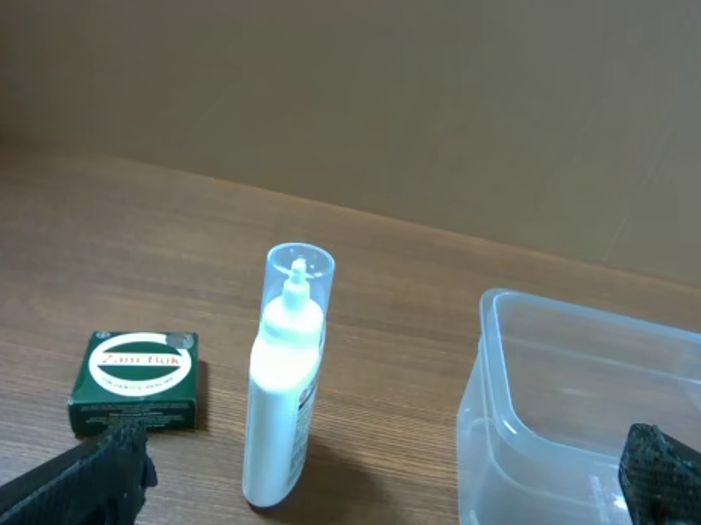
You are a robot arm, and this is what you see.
(1) Judging by the photo, is the container seen at (x=584, y=372) more to the left or more to the right than the dark green box seen at (x=135, y=387)?
Solution: right
(2) Where the bottle seen at (x=287, y=348) currently is, that's where the container seen at (x=584, y=372) should go; what's the move in the camera's left/right, up/down and forward/back directions? In m, please. Use signs: + is right and up and forward.
Solution: (-0.175, +0.034, -0.116)
(3) With an aperture of 0.071 m, is the gripper too narrow for the bottle? (Y/N)
Solution: N.
